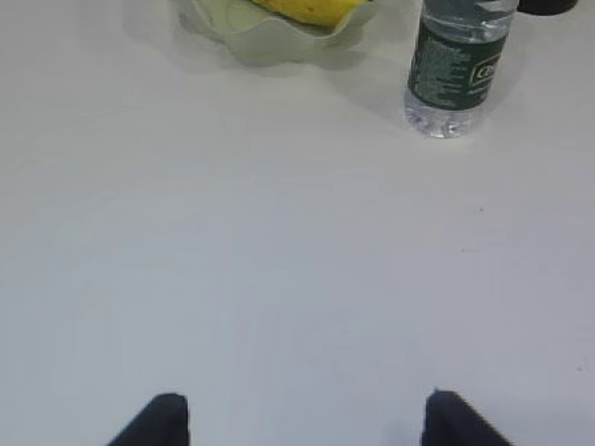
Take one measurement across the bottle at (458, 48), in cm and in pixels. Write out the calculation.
Physical span: about 5.5 cm
Edges: (416, 40), (499, 57)
Span in the image = sqrt((499 - 416)^2 + (57 - 40)^2) = 85 px
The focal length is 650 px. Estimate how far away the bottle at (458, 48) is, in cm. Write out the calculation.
Depth = focal length * physical span / span in the image = 650 * 5.5 / 85 = 42.1 cm
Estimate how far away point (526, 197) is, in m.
0.456
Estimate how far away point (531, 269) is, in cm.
41.8
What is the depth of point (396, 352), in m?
0.380
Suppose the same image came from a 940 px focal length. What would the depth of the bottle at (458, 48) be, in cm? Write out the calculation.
Depth = focal length * physical span / span in the image = 940 * 5.5 / 85 = 60.8 cm
